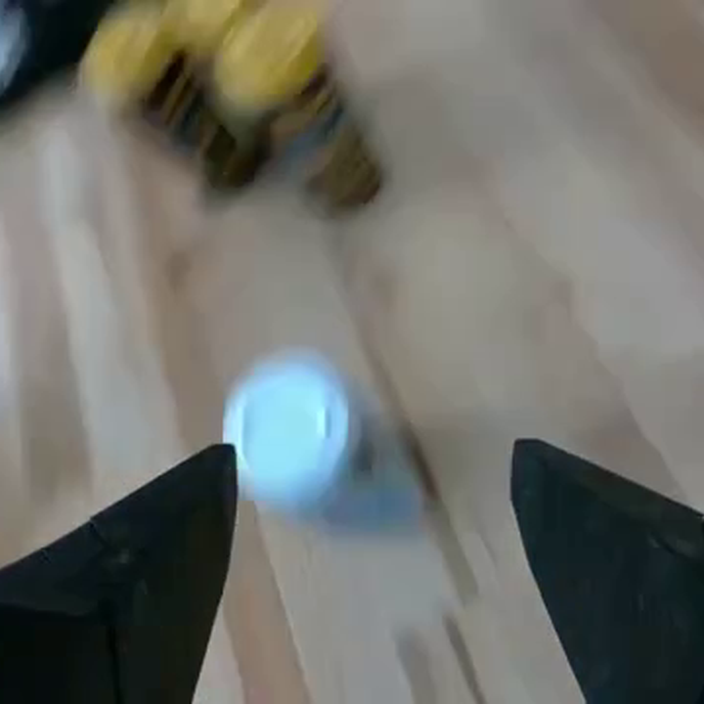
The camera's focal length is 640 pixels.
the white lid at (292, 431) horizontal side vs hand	left
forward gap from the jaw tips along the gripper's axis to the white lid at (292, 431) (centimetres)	8.7
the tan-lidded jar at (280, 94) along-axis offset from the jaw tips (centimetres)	19.8
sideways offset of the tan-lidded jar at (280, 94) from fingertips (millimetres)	left 28
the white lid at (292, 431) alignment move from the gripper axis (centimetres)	left 2.0, then down 3.6
